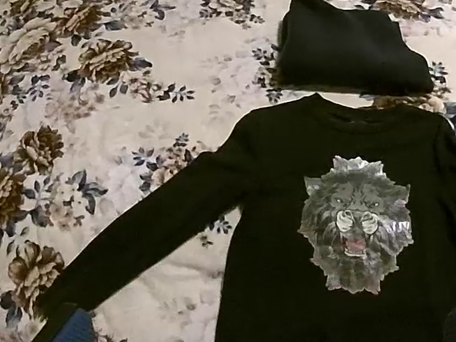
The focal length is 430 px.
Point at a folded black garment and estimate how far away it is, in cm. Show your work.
Pixel: (351, 49)
Opposite edges: (277, 37), (412, 49)
Span in the image = √((412 - 277)² + (49 - 37)²) = 136 px
Physical span ≈ 31.3 cm
Distance from the camera = focal length · physical span / span in the image = 430 · 31.3 / 136 = 99.0 cm
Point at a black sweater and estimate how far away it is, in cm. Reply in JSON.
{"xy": [333, 252], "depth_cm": 75.5}
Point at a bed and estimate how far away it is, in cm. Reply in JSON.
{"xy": [138, 70], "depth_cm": 101.4}
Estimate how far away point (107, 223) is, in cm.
80.9
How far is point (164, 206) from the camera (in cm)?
80.3
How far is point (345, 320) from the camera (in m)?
0.703
